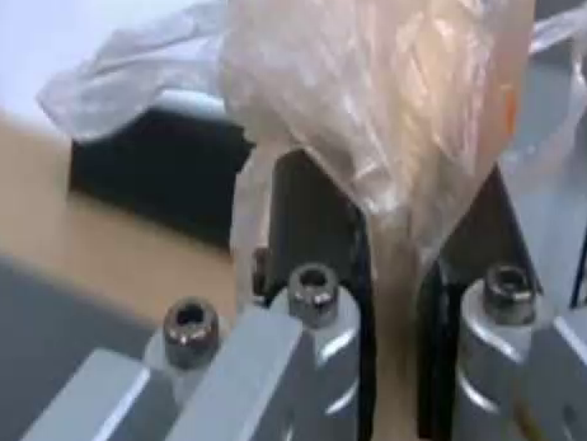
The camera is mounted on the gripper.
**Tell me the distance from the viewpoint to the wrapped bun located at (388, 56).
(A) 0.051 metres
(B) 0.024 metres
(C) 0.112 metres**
C

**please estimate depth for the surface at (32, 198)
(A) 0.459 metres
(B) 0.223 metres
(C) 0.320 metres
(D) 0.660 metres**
D

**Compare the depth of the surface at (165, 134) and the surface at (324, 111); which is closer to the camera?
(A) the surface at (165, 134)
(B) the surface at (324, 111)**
B

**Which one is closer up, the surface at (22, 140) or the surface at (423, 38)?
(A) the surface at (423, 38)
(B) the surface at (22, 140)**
A

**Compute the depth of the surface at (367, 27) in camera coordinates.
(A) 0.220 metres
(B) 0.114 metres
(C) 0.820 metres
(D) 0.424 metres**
B

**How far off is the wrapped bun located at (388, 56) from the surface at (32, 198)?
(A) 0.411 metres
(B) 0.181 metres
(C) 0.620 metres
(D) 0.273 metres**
C

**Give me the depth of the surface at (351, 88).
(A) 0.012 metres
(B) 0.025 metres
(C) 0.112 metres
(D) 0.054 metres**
C

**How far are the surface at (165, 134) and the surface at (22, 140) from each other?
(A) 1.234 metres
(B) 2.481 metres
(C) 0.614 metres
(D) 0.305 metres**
D

